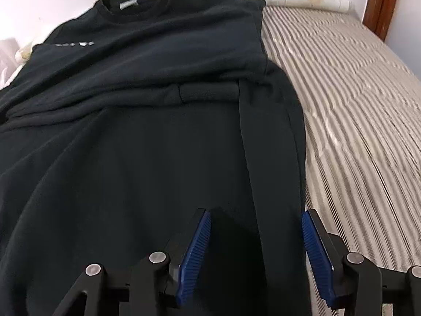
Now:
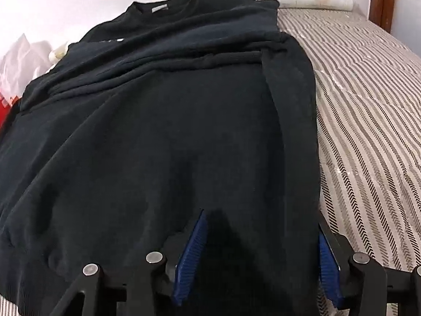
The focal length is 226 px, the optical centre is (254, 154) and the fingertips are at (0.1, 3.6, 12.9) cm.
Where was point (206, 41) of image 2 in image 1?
[177, 67]
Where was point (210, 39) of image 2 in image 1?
[181, 64]
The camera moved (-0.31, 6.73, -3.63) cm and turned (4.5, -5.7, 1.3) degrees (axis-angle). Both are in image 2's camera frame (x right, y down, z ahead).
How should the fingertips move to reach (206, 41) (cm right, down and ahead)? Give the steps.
Same point in image 1: (177, 67)
Lens distortion: too large to triangulate
Depth by eye ~ 23.2 cm
Right of the camera ~ -5.5 cm
Down from the camera ~ -13.0 cm
Offset = (right, down, depth) - fingertips = (-5.5, -13.0, 23.2) - (0.1, 3.6, 12.9) = (-5.6, -16.6, 10.3) cm
Between the fingers? no
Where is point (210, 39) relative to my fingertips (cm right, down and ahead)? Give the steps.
Same point in image 1: (181, 64)
Lens distortion: too large to triangulate
Depth by eye ~ 24.4 cm
Right of the camera ~ -5.3 cm
Down from the camera ~ -14.0 cm
Offset = (right, down, depth) - fingertips = (-5.3, -14.0, 24.4) - (0.1, 3.6, 12.9) = (-5.4, -17.6, 11.5) cm
Between the fingers? no
